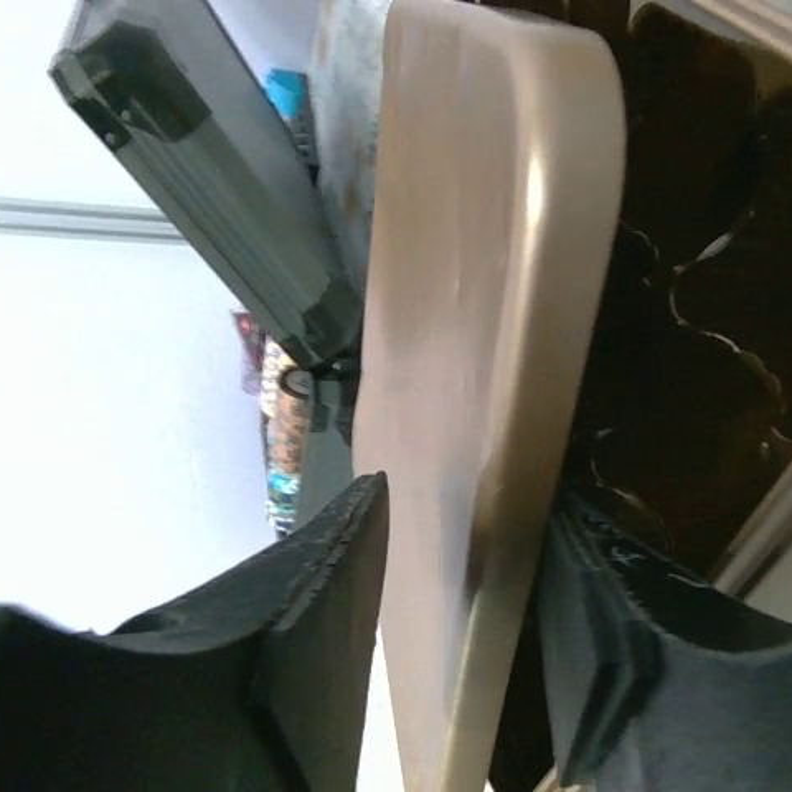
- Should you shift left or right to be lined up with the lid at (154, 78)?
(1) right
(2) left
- 2
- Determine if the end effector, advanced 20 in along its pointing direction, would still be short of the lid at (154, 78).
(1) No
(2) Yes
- 1
